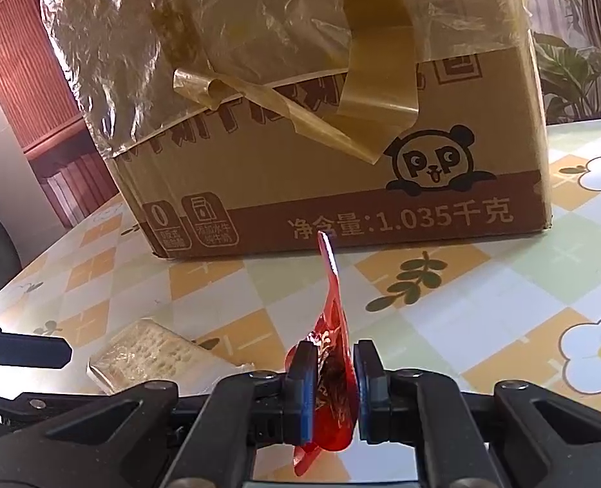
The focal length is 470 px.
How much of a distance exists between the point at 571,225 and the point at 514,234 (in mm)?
31

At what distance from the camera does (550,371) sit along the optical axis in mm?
154

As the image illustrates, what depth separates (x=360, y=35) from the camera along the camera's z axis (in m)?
0.200

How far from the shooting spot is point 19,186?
1136mm

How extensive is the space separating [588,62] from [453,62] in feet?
2.234

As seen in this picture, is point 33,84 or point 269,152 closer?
point 269,152

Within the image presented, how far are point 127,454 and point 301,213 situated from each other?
22.2cm

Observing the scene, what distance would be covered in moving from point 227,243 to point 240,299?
5.2 cm

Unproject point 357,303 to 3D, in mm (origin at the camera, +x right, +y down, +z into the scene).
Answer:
(29, 30, 238)

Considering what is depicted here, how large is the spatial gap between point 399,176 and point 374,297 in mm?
62

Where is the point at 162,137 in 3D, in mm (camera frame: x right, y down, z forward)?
(-89, -67, 292)

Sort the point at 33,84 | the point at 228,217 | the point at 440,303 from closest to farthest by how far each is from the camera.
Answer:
the point at 440,303 < the point at 228,217 < the point at 33,84

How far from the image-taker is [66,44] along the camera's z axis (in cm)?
28.3

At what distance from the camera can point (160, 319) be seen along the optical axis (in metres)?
0.299

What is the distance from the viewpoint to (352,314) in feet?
0.759

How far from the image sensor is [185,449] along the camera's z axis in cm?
6.7

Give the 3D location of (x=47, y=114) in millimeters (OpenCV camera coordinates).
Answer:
(-425, -211, 701)

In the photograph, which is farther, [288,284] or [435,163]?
[288,284]

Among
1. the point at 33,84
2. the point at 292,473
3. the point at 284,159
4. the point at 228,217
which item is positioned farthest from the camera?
the point at 33,84

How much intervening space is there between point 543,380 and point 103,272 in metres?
0.368

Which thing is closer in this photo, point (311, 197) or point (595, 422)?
point (595, 422)

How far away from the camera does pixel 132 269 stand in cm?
39.0

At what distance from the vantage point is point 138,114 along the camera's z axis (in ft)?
0.943
